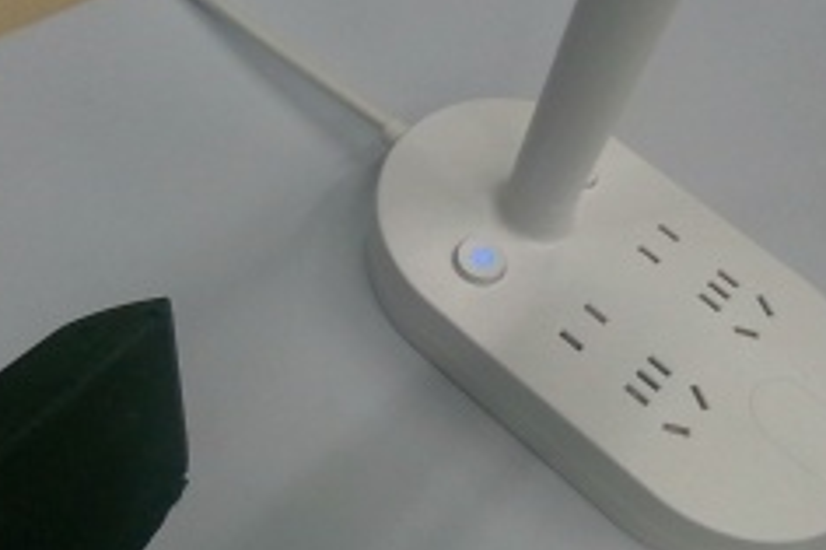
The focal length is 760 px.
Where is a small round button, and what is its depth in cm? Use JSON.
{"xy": [477, 264], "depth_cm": 22.7}
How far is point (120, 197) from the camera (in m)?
0.25
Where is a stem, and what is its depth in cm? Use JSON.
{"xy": [600, 50], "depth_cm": 17.8}
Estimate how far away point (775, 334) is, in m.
0.24
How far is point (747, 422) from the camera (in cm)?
21.9
